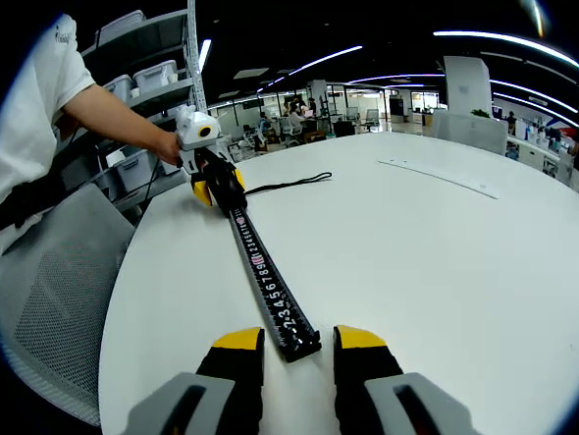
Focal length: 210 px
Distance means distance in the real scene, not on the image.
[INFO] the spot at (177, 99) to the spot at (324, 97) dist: 204 inches.
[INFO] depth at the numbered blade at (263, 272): 7 inches.
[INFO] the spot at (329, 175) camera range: 16 inches.
